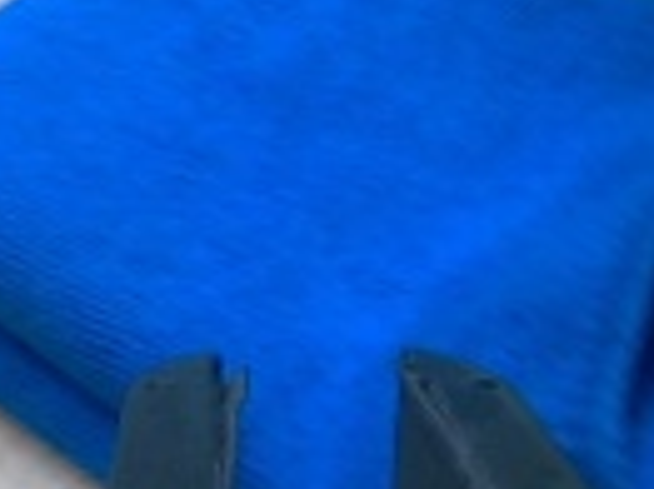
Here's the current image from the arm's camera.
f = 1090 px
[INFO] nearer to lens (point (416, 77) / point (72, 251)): Point (72, 251).
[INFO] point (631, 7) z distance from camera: 22 centimeters.
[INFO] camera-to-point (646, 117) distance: 20 centimeters.
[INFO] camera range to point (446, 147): 20 centimeters.
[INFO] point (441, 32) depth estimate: 21 centimeters.
